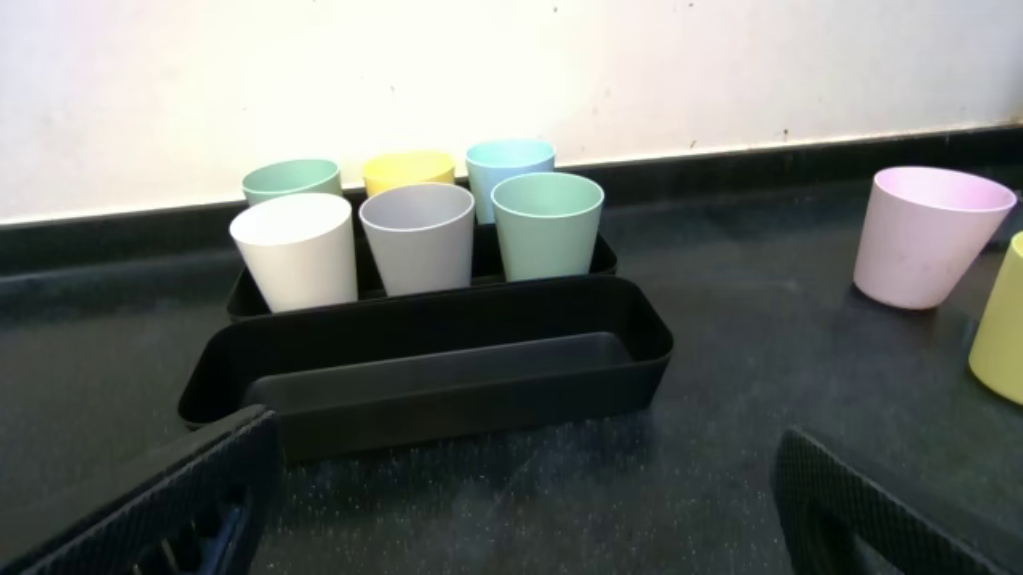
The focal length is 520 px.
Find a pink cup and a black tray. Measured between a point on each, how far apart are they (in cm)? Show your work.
Pink cup: pixel (926, 235), depth ≈ 33.2 cm
Black tray: pixel (425, 371), depth ≈ 33.5 cm
Offset in the image plane ≈ 33.5 cm
Depth offset = 33.5 - 33.2 = 0.3 cm
Distance = √(offset in the image plane² + depth offset²) = √(33.5² + 0.3²) = 33.5 cm
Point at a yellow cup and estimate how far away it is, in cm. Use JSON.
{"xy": [1003, 320], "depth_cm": 29.0}
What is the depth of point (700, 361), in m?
0.331
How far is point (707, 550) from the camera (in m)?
0.227
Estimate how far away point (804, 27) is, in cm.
46.3
